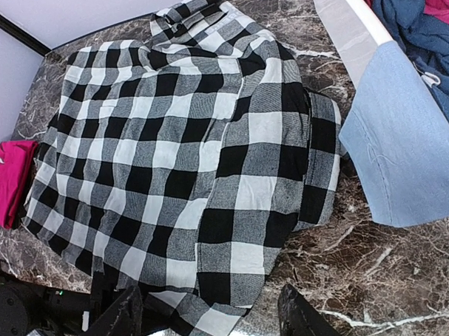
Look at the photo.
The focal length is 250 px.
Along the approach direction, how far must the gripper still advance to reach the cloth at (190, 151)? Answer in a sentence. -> To be level with the cloth at (190, 151), the gripper must still advance 10.2 inches.
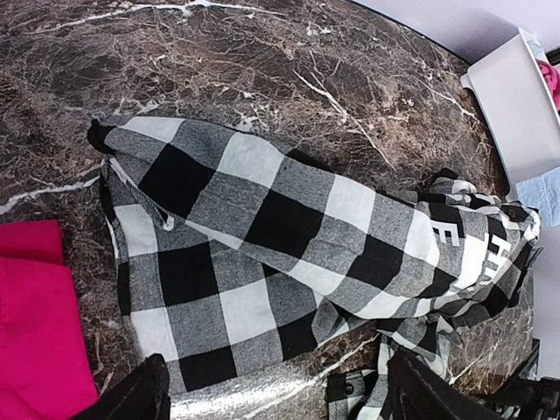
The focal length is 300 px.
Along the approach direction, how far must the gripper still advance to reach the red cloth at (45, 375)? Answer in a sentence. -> To be level with the red cloth at (45, 375), the gripper must still advance 0.7 inches.
